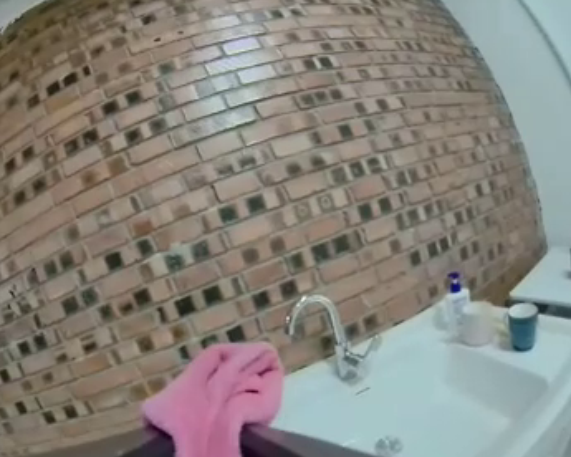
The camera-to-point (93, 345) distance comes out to 19 inches.
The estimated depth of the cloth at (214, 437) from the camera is 3 inches.
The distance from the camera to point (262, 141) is 28 inches.
